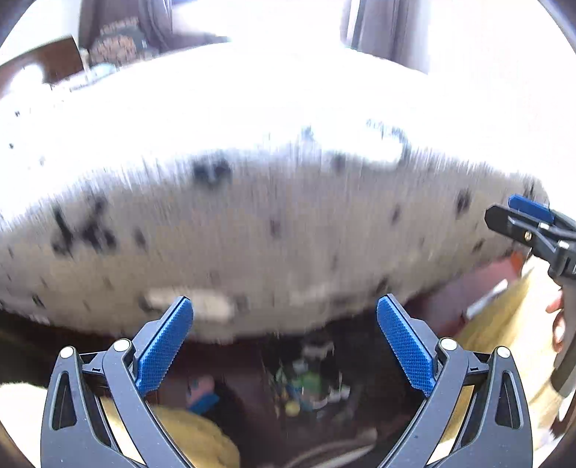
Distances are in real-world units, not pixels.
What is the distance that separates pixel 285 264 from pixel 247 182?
0.234ft

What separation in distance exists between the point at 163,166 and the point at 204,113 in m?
0.09

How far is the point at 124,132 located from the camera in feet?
0.58

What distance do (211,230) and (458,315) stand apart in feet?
2.71

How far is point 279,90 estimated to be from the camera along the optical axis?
0.26 m

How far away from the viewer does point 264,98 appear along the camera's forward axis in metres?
0.23

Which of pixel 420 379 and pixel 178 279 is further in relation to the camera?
pixel 178 279

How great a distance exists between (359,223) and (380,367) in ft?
1.51

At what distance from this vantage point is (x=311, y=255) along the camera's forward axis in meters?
0.18

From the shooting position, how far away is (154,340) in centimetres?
7.2

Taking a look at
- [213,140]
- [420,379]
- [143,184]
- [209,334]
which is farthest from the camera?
[209,334]

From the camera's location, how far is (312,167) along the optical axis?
0.533ft

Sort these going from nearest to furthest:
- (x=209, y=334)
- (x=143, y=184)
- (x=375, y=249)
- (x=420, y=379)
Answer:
(x=420, y=379), (x=143, y=184), (x=375, y=249), (x=209, y=334)

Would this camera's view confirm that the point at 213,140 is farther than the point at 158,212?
Yes

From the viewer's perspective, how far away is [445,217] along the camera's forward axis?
0.644ft

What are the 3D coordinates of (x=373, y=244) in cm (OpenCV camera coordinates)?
(7.5, 0.9, 19.1)

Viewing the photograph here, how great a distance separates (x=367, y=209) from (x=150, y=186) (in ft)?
0.55

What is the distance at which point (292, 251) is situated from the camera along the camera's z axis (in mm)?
176

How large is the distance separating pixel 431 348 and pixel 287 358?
466mm

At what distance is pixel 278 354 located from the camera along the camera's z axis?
46.7cm

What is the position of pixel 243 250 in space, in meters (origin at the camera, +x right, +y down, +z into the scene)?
(-0.033, 0.012, 0.166)

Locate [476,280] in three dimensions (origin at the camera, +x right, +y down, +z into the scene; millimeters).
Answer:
(771, 192, 679)

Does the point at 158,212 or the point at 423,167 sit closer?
the point at 158,212
